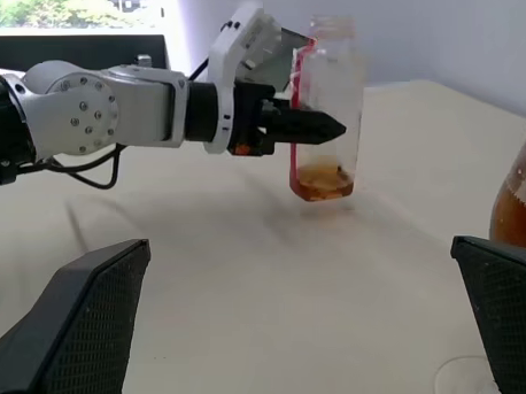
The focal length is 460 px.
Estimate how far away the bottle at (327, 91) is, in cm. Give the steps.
Physical span ~ 16.4 cm
Opposite edges: (325, 199), (329, 17)
Span in pixels = sqrt((329 - 325)**2 + (199 - 17)**2) = 182 px
Distance from the camera = focal length * physical span / span in pixels = 460 * 16.4 / 182 = 41.5 cm
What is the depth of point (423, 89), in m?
0.876
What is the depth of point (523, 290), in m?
0.078
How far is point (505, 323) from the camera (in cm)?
8.3
